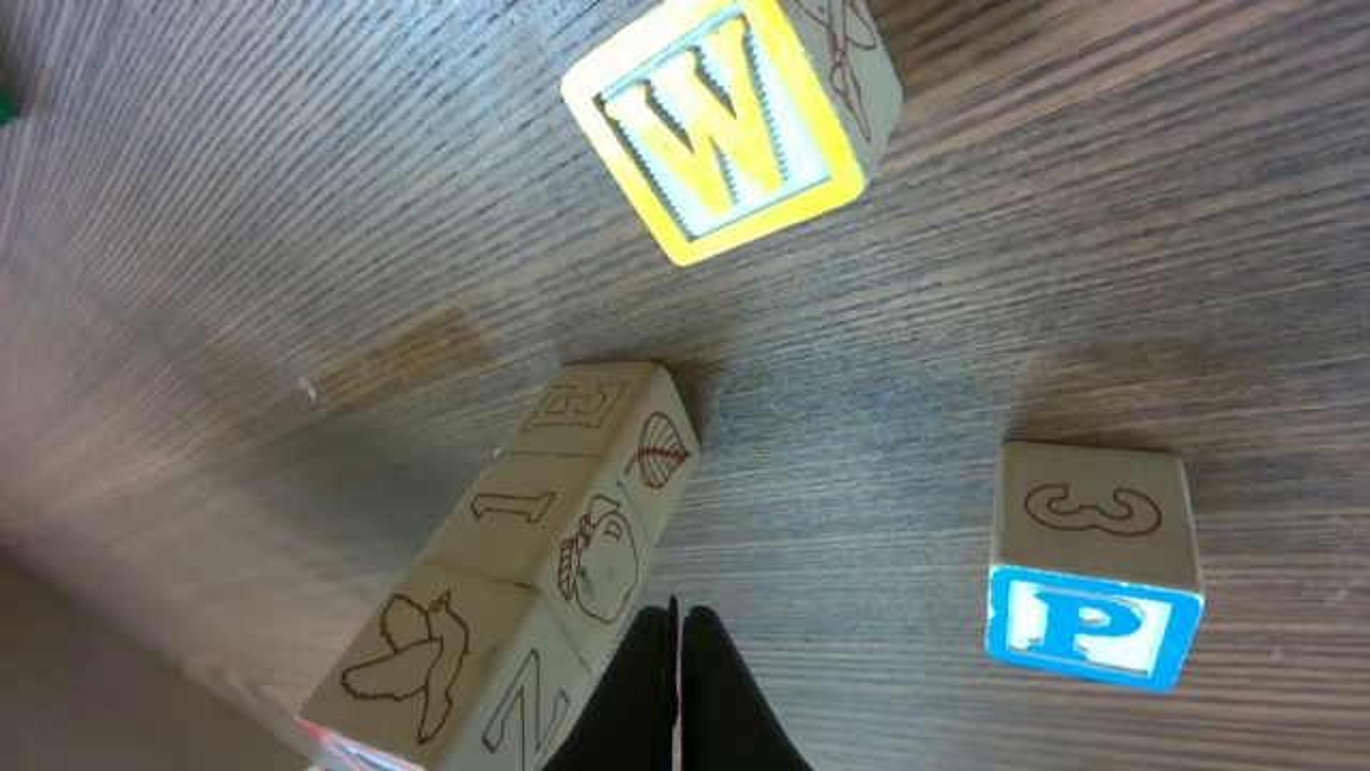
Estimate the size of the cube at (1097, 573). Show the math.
True size ~ 4.1 cm
Edge pixels: (1089, 678), (1107, 450)
Size in the image = sqrt((1107 - 1089)**2 + (678 - 450)**2) = 229 px
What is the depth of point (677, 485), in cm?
16.0
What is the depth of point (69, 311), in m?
0.258
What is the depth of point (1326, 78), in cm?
8.3
